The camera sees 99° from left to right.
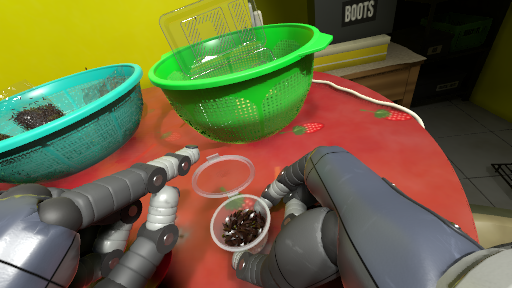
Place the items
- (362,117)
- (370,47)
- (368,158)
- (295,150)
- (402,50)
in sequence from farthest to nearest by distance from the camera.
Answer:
(402,50), (370,47), (362,117), (295,150), (368,158)

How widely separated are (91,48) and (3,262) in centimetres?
63.7

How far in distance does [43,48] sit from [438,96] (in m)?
1.881

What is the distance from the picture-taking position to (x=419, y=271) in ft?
0.191

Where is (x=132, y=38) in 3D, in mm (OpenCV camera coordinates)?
(-302, -258, 532)

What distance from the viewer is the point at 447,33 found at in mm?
1187

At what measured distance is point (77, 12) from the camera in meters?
0.494

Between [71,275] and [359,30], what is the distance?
957 mm

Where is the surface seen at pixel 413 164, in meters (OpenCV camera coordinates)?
(0.160, 0.021, 0.221)

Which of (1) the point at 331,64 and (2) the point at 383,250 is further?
(1) the point at 331,64

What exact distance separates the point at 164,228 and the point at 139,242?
1.4 centimetres

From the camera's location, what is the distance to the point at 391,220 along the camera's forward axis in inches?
2.79

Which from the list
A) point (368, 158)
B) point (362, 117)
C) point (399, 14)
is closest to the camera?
point (368, 158)

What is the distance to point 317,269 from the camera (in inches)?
3.54

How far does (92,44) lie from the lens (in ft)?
1.754

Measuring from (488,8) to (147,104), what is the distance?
1766 mm

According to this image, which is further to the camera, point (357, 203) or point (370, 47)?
point (370, 47)

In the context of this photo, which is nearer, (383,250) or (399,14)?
(383,250)

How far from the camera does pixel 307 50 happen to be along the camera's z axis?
20.9 centimetres

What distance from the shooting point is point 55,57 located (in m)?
0.547

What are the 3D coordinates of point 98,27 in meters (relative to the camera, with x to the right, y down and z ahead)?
(-0.372, -0.275, 0.514)

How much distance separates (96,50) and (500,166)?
1.541 metres

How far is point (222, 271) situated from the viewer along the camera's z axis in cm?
17.6
